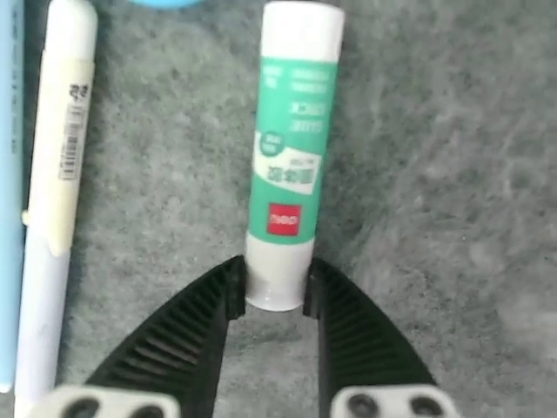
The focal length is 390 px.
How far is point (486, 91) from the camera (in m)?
0.112
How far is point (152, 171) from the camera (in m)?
0.120
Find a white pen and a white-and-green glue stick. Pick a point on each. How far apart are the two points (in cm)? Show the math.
White pen: pixel (59, 173), depth ≈ 11.1 cm
White-and-green glue stick: pixel (291, 156), depth ≈ 10.1 cm
Offset in the image plane ≈ 6.5 cm
Depth offset = 11.1 − 10.1 = 1.0 cm
Total distance = √(offset in the image plane² + depth offset²) = √(6.5² + 1.0²) = 6.6 cm
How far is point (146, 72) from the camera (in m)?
0.111
